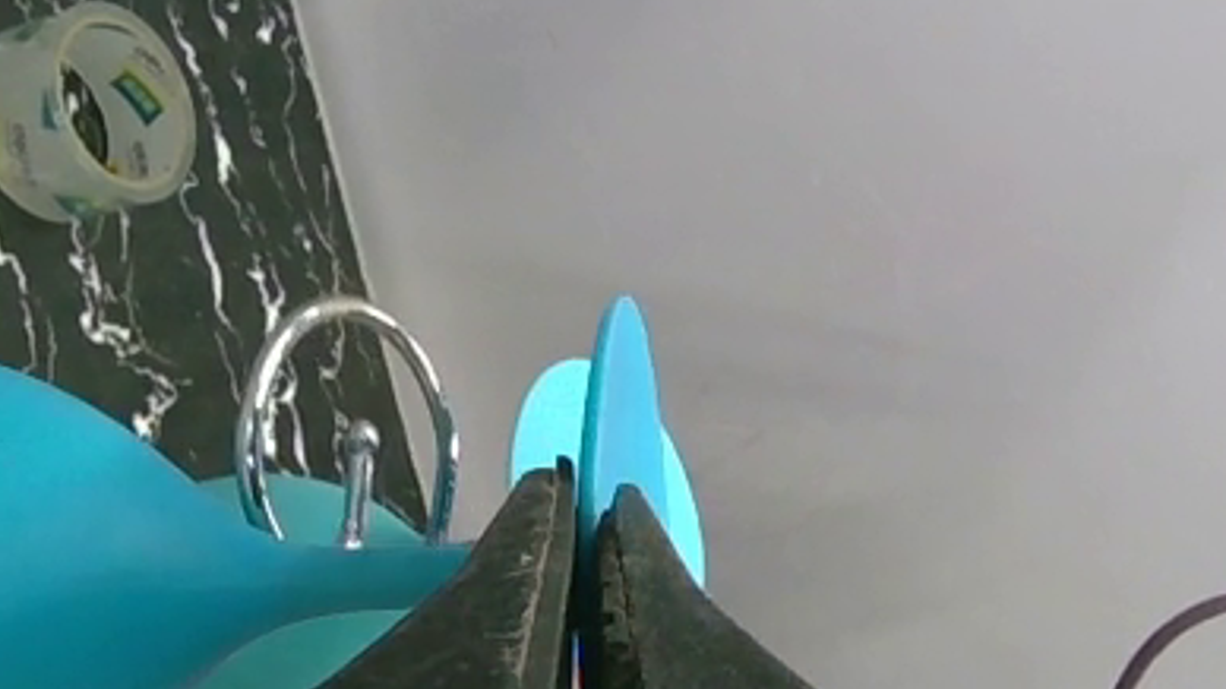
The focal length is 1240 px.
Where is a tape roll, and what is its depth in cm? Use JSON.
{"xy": [121, 118], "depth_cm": 60.8}
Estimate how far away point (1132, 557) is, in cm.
72.2
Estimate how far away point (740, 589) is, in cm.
82.0
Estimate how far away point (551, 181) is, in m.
0.805
